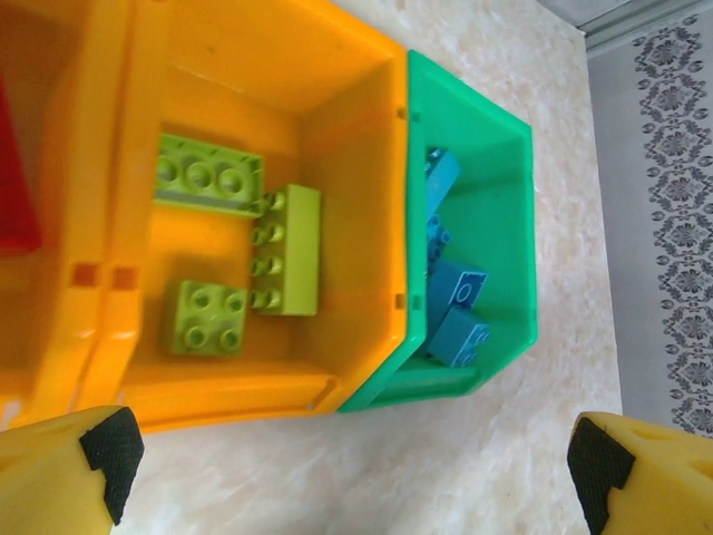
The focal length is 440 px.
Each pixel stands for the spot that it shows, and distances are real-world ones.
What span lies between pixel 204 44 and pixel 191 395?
0.497ft

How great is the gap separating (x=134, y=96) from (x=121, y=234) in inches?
1.63

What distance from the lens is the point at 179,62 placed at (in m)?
0.209

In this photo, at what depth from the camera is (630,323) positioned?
0.611 metres

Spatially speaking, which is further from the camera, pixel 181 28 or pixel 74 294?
pixel 181 28

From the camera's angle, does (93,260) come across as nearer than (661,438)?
No

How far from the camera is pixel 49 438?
0.075 meters

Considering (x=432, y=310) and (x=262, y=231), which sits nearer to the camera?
(x=262, y=231)

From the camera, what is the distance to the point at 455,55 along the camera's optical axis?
37.6cm

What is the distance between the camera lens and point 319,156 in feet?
0.785

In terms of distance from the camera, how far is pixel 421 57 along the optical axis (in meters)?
0.219

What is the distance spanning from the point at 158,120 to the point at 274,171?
115mm

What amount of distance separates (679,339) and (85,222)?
0.687 meters

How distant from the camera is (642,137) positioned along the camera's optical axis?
59.1 cm

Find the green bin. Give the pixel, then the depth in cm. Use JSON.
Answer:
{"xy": [506, 223], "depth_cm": 29.6}

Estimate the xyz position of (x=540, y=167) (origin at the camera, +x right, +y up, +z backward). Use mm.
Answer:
(204, 110, -464)

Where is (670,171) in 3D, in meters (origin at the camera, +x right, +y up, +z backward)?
(0.422, 0.131, -0.569)

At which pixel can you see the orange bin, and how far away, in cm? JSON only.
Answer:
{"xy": [335, 123], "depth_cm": 23.2}

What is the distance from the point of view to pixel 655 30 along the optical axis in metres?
0.571
